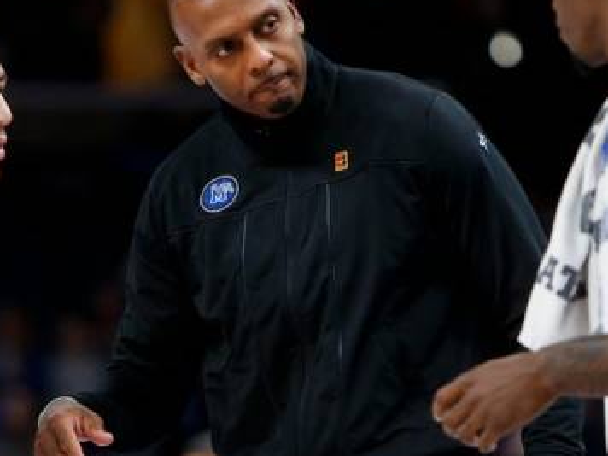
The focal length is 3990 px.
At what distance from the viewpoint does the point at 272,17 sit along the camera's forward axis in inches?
350

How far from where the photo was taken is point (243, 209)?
9.05 meters

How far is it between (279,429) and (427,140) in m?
0.73

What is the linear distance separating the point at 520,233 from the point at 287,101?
0.60 metres

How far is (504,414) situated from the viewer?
6.59 metres

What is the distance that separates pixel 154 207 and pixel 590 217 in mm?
2347

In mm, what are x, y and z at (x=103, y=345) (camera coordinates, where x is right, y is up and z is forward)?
(-1673, -982, 33252)

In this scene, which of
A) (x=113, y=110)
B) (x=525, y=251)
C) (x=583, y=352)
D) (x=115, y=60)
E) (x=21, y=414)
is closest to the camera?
(x=583, y=352)

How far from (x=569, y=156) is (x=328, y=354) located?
2530 cm

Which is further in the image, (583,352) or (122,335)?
(122,335)

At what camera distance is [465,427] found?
6649 millimetres

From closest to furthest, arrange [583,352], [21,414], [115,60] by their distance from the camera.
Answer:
1. [583,352]
2. [21,414]
3. [115,60]

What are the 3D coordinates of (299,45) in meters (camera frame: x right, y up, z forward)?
(-0.01, 0.41, 9.00)

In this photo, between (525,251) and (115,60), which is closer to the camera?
(525,251)

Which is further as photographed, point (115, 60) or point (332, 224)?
point (115, 60)

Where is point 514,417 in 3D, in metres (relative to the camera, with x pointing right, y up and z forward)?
(0.35, -0.31, 6.60)

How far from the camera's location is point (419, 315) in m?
8.80

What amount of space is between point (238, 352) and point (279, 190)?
0.38 meters

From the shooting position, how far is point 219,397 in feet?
29.9

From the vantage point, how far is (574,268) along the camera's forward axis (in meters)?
7.33

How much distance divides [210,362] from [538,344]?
78.8 inches

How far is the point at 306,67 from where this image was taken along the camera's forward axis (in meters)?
9.02

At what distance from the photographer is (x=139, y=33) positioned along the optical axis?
171ft
